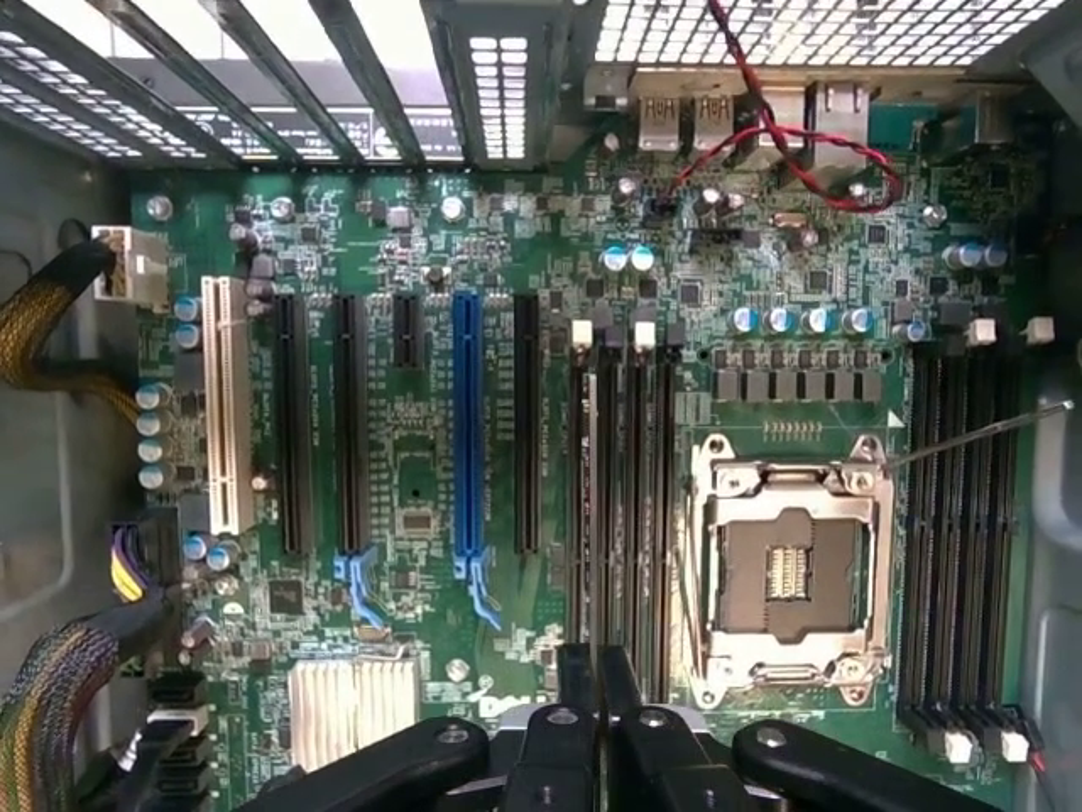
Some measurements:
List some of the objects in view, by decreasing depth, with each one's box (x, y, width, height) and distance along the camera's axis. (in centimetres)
1. green motherboard: [132, 108, 911, 702], 23.5 cm
2. braided cable bundle: [0, 240, 139, 181], 16.3 cm
3. braided cable bundle: [0, 589, 178, 223], 15.8 cm

